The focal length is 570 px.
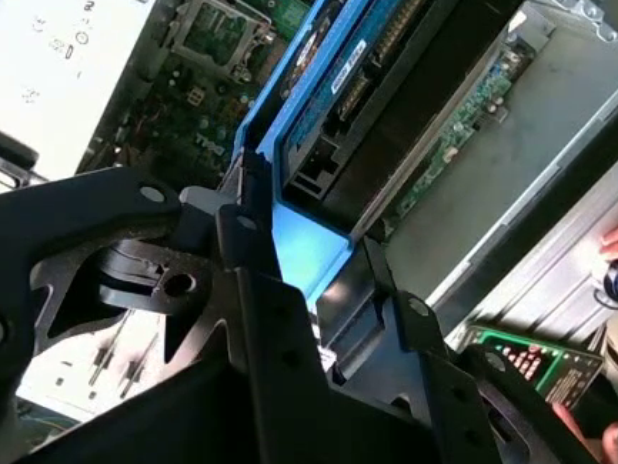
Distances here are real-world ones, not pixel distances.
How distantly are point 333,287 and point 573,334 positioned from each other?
540 mm

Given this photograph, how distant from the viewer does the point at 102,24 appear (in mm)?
294

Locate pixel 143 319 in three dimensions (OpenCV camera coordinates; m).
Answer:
(-0.169, 0.089, 0.563)

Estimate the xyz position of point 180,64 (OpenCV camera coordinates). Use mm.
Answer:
(-100, -129, 436)

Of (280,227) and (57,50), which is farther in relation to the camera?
(57,50)

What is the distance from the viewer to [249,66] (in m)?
0.443

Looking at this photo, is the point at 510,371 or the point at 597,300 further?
the point at 597,300

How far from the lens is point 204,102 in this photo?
17.91 inches

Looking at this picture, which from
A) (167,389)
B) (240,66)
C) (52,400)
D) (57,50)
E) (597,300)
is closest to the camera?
(167,389)

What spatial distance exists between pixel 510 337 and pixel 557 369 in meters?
0.073

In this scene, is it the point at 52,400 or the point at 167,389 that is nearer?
the point at 167,389

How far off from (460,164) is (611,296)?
0.721ft

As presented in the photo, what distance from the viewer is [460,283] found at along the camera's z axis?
0.364 meters

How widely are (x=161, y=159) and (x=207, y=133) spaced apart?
4.5cm

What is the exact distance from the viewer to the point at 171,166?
0.478 meters

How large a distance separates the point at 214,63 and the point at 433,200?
0.210 metres

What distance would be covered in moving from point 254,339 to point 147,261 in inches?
1.29

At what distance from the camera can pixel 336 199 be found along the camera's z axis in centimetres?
14.8

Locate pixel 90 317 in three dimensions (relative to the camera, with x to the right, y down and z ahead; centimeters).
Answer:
(-4.0, 1.5, 9.9)

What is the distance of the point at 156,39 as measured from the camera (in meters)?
0.385

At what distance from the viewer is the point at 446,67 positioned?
0.136 meters

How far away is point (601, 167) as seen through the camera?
0.327 m

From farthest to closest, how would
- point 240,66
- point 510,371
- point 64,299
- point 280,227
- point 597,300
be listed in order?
point 597,300 > point 240,66 > point 280,227 > point 510,371 > point 64,299
